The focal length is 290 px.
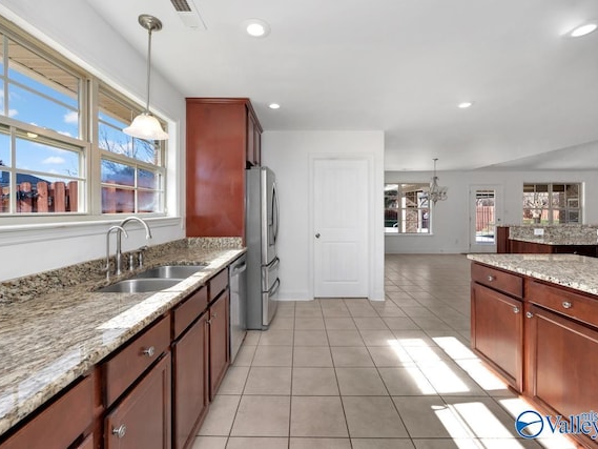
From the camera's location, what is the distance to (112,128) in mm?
2051

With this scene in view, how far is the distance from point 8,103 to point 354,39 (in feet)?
6.54

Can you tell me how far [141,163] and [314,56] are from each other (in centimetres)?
165

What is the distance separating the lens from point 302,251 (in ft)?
13.4

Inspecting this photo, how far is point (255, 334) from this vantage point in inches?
115

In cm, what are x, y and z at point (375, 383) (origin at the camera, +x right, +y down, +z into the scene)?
(56, 116, 211)

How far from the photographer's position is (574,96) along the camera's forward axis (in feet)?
9.91

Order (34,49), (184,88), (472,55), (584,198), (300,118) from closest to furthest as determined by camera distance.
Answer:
1. (34,49)
2. (472,55)
3. (184,88)
4. (300,118)
5. (584,198)

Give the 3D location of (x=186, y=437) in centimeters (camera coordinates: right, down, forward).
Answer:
(-55, 104, 137)

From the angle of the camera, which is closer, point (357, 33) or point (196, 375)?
point (196, 375)

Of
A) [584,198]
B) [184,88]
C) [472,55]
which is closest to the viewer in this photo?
[472,55]

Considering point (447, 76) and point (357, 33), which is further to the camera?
point (447, 76)

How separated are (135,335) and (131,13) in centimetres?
187

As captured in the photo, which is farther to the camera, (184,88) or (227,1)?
(184,88)

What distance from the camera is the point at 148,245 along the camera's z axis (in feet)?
7.40

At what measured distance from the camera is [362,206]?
13.6 feet

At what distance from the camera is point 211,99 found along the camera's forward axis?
293 cm

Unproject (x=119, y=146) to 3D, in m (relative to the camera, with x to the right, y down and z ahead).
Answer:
(-1.37, -0.59, 2.12)

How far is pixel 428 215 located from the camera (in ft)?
28.8

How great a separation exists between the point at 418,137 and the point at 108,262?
179 inches

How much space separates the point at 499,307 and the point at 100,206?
2.82m

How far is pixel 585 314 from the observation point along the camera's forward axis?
1444 millimetres

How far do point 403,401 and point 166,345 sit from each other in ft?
5.22
